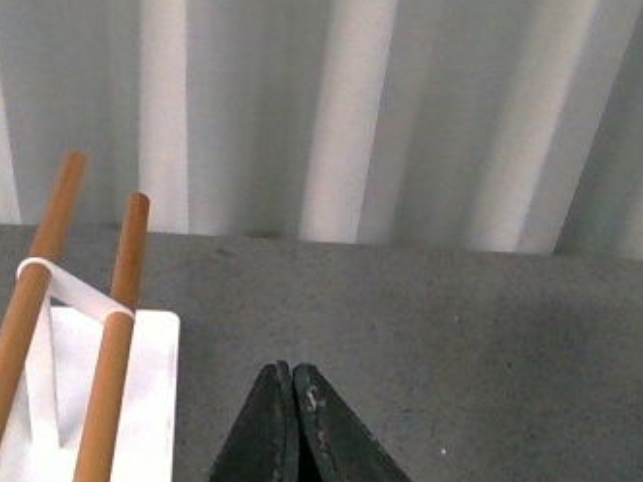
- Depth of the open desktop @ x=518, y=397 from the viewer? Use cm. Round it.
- 55 centimetres
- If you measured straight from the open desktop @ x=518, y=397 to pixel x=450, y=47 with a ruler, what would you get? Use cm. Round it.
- 27 centimetres
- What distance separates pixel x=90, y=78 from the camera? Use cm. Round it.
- 62 centimetres
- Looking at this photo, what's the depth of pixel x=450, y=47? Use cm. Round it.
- 62 centimetres
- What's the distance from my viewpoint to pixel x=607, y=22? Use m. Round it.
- 0.60 metres
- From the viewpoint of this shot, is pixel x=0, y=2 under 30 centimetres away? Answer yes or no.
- No
